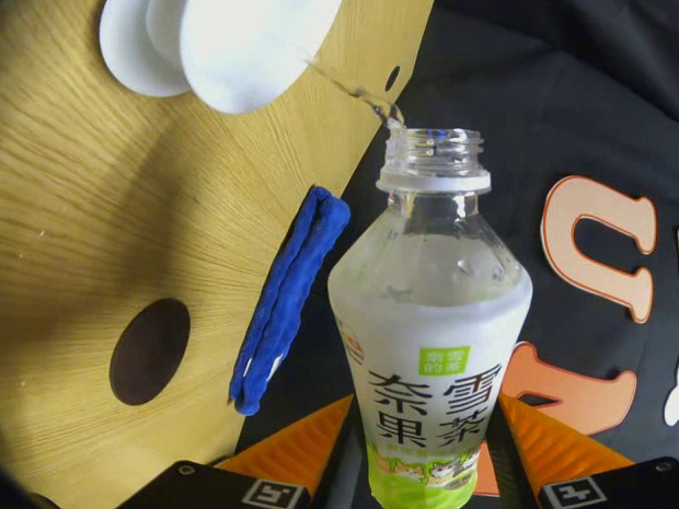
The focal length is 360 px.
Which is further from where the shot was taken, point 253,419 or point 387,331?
point 253,419

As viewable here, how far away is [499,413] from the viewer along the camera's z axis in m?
0.109

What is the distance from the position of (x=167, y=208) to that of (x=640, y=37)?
3.339ft

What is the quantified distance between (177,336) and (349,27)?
14.01 inches

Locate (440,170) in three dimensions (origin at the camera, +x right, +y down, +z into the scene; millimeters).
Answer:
(23, -23, 78)

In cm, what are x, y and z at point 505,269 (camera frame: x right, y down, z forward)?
(4.1, 0.5, 8.0)

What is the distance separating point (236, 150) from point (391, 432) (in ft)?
0.734

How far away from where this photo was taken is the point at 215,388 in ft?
1.277

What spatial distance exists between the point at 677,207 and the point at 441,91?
0.704 metres

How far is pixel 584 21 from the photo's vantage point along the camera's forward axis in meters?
0.490

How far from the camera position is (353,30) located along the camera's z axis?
295 mm

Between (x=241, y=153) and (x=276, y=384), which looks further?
(x=276, y=384)

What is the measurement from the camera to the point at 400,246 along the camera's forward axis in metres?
0.085

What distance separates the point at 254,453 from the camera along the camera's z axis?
9.3cm

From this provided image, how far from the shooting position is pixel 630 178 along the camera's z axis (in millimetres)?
606

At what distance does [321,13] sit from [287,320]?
0.399 metres

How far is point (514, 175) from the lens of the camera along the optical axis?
61.7 centimetres

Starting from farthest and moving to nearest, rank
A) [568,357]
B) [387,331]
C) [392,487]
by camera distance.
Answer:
[568,357]
[392,487]
[387,331]

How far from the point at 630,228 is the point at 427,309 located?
0.778m

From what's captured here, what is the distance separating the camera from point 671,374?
1.518 ft

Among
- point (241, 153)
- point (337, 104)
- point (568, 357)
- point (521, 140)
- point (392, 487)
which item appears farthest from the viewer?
point (521, 140)

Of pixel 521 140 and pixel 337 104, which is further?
pixel 521 140

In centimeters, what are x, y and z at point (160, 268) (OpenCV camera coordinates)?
(-11.7, 1.1, 20.6)
